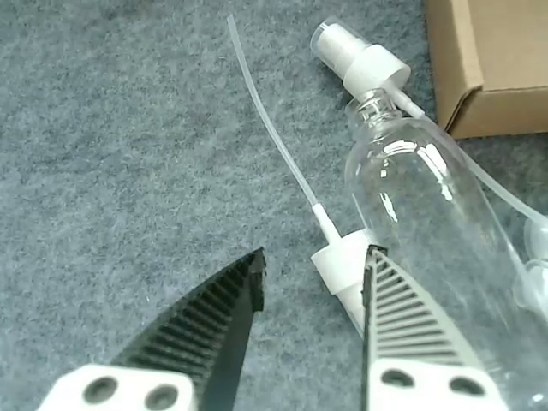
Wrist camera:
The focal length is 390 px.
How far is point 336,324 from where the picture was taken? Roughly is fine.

About 0.15 metres.

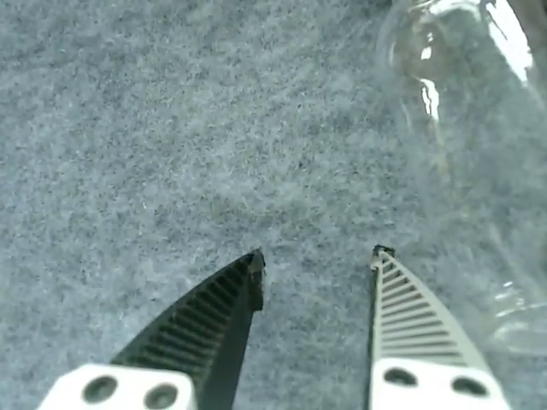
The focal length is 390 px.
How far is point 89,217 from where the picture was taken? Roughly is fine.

About 0.15 metres.

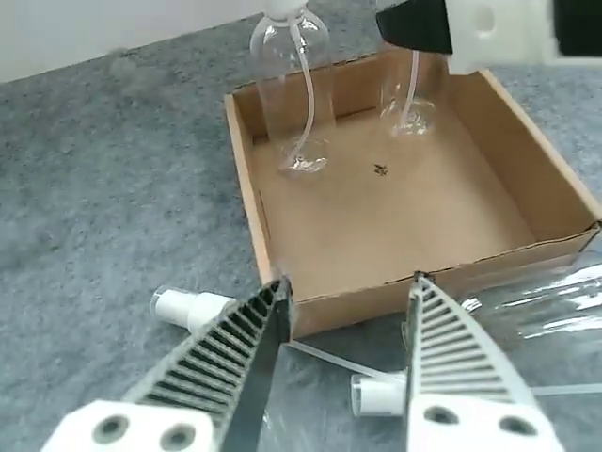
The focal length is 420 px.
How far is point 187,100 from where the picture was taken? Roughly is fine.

About 0.33 metres.

